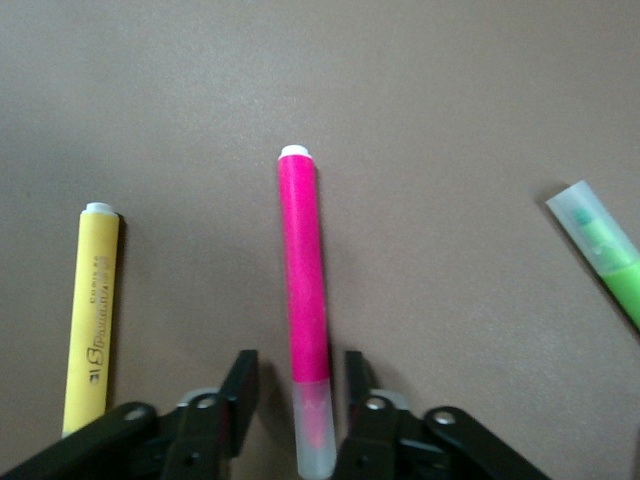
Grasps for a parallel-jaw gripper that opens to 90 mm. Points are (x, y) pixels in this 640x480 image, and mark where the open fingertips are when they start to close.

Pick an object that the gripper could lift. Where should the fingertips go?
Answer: [[63, 310], [133, 311]]

